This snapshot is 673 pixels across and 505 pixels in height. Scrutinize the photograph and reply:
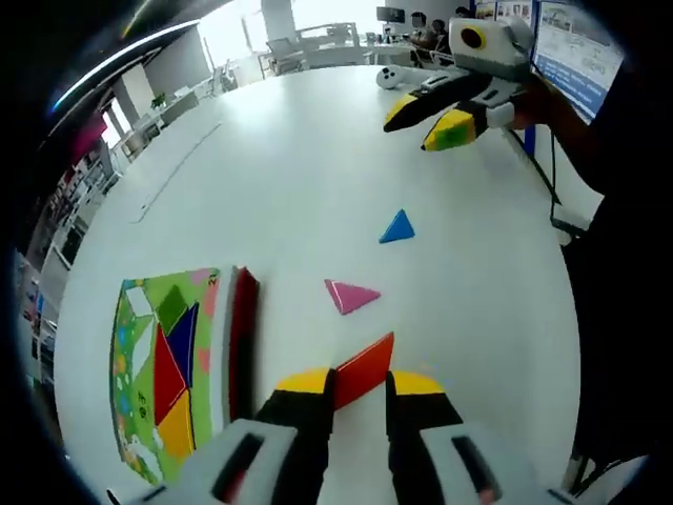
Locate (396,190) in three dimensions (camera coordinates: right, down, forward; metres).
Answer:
(0.040, -0.074, 0.194)

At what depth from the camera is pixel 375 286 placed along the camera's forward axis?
153 millimetres

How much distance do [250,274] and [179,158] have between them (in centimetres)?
40.0

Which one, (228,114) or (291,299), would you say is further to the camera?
(228,114)

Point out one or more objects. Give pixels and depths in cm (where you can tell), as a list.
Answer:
- pink triangle [349, 295]: 15.1 cm
- pattern sheet [134, 316]
- red-sided box [244, 337]: 13.9 cm
- blue triangle [396, 226]: 17.4 cm
- dark cable [553, 159]

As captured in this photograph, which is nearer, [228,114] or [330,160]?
[330,160]

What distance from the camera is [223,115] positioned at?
0.397 meters

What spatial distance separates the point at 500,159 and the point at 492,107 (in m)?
0.125

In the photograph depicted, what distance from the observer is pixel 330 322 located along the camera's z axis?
0.144 meters

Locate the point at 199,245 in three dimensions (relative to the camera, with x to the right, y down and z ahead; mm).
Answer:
(-159, -26, 187)

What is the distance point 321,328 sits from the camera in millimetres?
142

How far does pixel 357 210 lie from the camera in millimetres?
186

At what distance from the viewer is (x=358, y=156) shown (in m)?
0.226

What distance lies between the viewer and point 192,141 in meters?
0.343

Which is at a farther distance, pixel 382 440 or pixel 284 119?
pixel 284 119

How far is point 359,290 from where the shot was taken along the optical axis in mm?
152

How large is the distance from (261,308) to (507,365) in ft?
0.598

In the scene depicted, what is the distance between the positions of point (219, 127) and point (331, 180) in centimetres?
38.4
